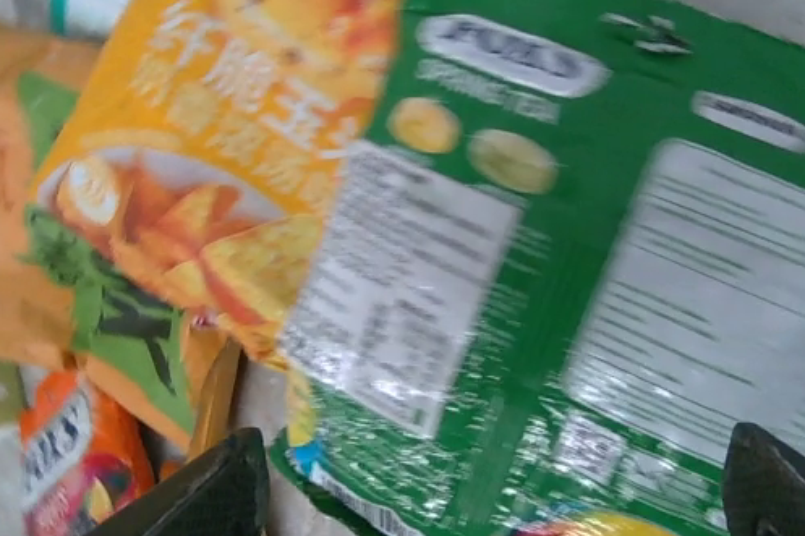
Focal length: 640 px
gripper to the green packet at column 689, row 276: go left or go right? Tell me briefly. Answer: Right!
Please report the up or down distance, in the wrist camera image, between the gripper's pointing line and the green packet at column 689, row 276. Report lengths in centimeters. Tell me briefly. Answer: Roughly 0.8 centimeters up.
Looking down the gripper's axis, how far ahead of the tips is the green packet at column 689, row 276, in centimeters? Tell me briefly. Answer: Estimated 4.1 centimeters.
